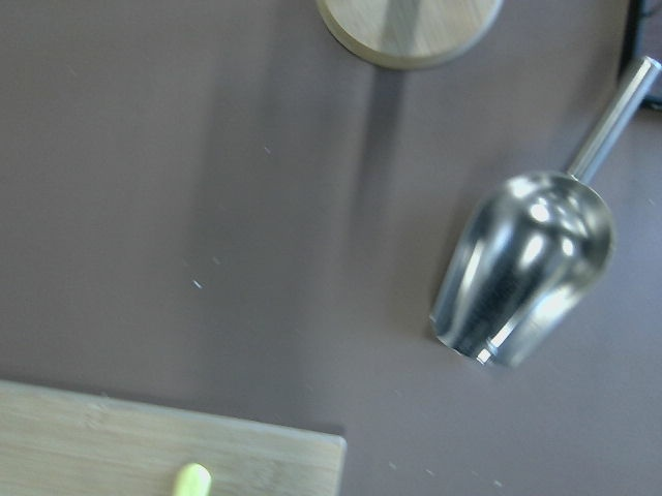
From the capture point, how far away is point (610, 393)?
0.361m

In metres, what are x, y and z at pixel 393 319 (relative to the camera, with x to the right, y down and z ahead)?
(0.047, 0.056, 0.367)

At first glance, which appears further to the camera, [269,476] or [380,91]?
[380,91]

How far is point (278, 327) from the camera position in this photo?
0.368m

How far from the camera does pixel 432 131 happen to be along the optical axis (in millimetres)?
372

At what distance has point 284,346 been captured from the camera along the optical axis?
1.205 ft

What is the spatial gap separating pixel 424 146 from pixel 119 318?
0.893 ft

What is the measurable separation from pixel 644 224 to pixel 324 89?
0.881 feet

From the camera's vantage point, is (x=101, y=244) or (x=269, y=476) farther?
(x=101, y=244)

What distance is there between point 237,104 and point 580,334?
1.045 ft

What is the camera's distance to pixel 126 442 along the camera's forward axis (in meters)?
0.350

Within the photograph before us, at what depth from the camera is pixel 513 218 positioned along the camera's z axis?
33.5cm

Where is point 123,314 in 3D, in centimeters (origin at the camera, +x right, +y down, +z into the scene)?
(-16.2, 5.3, 37.1)

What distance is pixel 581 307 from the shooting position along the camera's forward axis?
365mm

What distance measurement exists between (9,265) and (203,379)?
0.583 ft

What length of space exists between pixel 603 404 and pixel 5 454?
44.7 cm

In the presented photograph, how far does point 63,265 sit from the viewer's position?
0.374 meters

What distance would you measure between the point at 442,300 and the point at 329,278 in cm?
8.6

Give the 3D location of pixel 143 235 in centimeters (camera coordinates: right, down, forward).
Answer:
(-14.8, -0.9, 37.4)

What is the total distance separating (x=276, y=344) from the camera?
368 millimetres

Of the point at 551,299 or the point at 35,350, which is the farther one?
the point at 35,350
